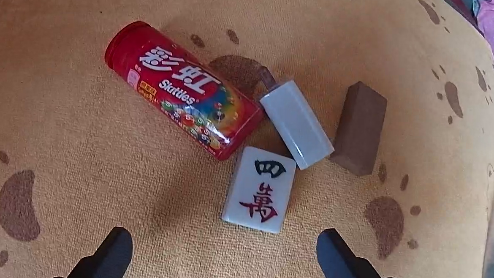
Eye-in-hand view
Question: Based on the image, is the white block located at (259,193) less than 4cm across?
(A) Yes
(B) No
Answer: A

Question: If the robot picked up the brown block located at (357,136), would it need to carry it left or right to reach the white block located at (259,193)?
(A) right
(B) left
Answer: B

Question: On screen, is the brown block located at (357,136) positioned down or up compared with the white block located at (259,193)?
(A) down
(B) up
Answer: B

